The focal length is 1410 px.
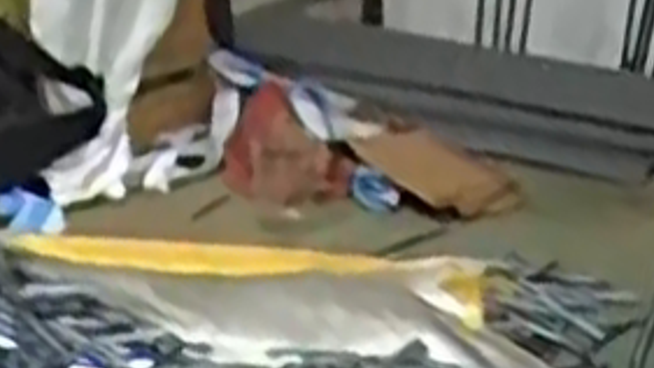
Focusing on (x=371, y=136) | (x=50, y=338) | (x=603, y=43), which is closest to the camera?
(x=50, y=338)

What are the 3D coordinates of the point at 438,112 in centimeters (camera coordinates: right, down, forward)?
(12.4, -7.9, 156.8)

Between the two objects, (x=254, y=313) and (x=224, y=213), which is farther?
(x=224, y=213)

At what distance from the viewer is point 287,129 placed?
1389 millimetres

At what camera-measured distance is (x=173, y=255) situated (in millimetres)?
1055

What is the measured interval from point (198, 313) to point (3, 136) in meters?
0.41

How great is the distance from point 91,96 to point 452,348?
53.2 centimetres

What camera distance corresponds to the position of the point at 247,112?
1.48m

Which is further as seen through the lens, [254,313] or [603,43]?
[603,43]

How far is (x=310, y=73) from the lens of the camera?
64.81 inches

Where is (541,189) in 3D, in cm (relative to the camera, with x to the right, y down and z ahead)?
(21.8, 0.6, 142.7)

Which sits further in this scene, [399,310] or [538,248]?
[538,248]

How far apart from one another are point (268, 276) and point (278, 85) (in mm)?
469

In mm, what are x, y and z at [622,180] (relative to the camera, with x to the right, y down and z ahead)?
(307, -4, 1448)

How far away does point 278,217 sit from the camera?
52.28 inches

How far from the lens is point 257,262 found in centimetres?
104.2

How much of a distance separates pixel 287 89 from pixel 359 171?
0.17 metres

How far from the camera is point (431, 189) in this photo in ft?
4.72

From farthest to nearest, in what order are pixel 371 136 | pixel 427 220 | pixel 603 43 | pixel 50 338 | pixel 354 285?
pixel 603 43 > pixel 371 136 > pixel 427 220 > pixel 354 285 > pixel 50 338

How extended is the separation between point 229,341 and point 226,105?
492 millimetres

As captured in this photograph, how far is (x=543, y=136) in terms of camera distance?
149.1 cm

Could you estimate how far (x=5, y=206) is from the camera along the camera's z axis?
1299 mm
